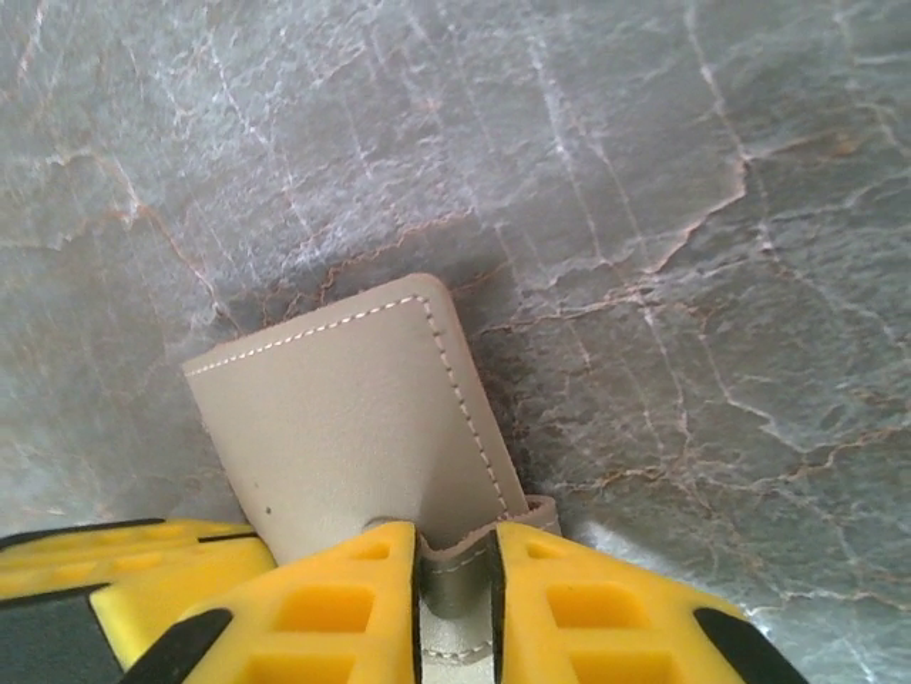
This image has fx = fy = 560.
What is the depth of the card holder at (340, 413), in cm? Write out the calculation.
Real size ≈ 6.7 cm
Edge pixels: (302, 315), (475, 658)
Apparent size = √((475 − 302)² + (658 − 315)²) = 384 px
Depth = focal length × real size / apparent size = 560 × 6.7 / 384 = 9.8 cm
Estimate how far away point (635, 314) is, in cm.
8.6
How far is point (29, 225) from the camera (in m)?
0.173
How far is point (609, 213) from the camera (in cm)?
8.4
